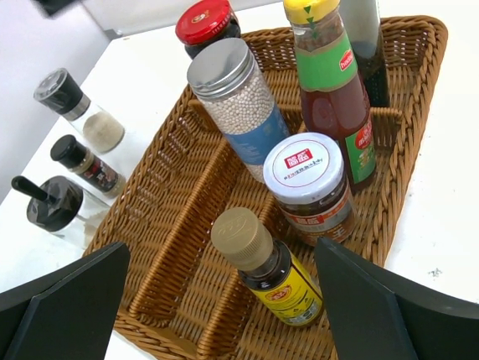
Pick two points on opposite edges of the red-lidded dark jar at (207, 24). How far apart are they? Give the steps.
Actual size ≈ 6.3 cm
Edge pixels: (178, 37), (233, 13)
Size in pixels = √((233 - 178)² + (37 - 13)²) = 60 px
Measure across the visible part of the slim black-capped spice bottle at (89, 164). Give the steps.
Actual size ≈ 3.4 cm
Edge pixels: (81, 177), (95, 156)
Size in pixels = √((95 - 81)² + (177 - 156)²) = 25 px
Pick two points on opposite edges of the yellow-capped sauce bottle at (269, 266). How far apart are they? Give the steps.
Actual size ≈ 3.5 cm
Edge pixels: (246, 285), (289, 250)
Size in pixels = √((289 - 246)² + (285 - 250)²) = 55 px
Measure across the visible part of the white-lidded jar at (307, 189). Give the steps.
Actual size ≈ 5.5 cm
Edge pixels: (276, 198), (347, 180)
Size in pixels = √((347 - 276)² + (198 - 180)²) = 73 px
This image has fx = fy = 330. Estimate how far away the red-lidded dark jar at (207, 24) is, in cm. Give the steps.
Depth = focal length × actual size / size in pixels = 330 × 6.3 / 60 = 34.6 cm
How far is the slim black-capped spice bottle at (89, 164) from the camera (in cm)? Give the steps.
Depth = focal length × actual size / size in pixels = 330 × 3.4 / 25 = 44.9 cm
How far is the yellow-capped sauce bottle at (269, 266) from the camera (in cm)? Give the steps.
Depth = focal length × actual size / size in pixels = 330 × 3.5 / 55 = 21.0 cm
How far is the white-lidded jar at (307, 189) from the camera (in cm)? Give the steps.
Depth = focal length × actual size / size in pixels = 330 × 5.5 / 73 = 24.9 cm
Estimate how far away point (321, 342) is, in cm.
27.1
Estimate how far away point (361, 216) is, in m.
0.312
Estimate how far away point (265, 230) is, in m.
0.184
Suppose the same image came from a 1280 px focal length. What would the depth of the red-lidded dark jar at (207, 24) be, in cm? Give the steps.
Depth = focal length × actual size / size in pixels = 1280 × 6.3 / 60 = 134.4 cm
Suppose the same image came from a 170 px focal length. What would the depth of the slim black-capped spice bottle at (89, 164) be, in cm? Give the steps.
Depth = focal length × actual size / size in pixels = 170 × 3.4 / 25 = 23.1 cm
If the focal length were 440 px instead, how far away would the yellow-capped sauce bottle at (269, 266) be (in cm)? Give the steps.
Depth = focal length × actual size / size in pixels = 440 × 3.5 / 55 = 28.0 cm
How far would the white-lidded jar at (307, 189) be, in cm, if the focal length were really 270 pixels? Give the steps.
Depth = focal length × actual size / size in pixels = 270 × 5.5 / 73 = 20.3 cm
